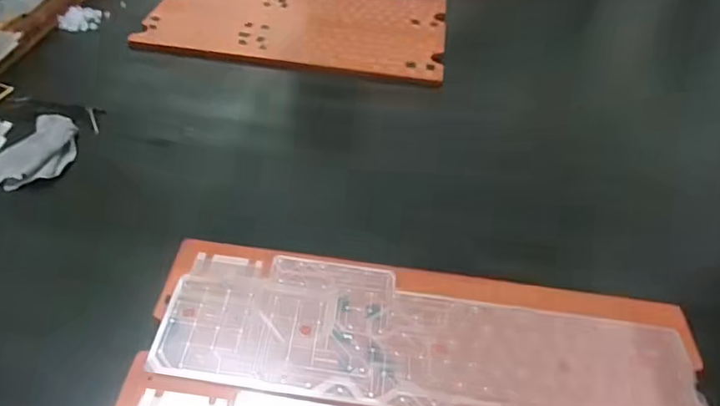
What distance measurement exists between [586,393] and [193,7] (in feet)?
2.446

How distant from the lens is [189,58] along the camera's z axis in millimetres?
744

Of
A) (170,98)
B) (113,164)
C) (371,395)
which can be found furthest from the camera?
(170,98)

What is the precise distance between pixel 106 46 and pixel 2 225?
34.6 cm

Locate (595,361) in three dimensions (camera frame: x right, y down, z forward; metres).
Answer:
(0.184, 0.125, 0.463)

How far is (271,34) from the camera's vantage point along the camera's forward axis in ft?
2.706

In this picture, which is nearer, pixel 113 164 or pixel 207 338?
pixel 207 338

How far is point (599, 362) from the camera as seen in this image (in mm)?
462

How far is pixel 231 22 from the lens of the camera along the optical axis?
83.5 centimetres

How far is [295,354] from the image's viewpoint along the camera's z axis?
430 millimetres

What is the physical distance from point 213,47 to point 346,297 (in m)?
0.467

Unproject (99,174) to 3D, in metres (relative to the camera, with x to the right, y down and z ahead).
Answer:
(-0.273, -0.030, 0.575)

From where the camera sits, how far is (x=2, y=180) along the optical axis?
543 mm

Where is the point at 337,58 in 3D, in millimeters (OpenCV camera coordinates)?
(-33, -196, 791)

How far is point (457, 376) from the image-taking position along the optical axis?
1.416 ft

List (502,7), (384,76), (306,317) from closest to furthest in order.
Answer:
(306,317)
(384,76)
(502,7)

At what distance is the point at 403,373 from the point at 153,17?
67.3 cm

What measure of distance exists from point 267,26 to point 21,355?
0.586 meters

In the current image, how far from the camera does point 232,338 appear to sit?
1.424 feet

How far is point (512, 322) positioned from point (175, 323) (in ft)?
0.898

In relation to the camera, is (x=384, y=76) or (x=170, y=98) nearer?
(x=170, y=98)

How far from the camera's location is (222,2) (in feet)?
2.880

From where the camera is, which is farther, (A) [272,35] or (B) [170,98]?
(A) [272,35]
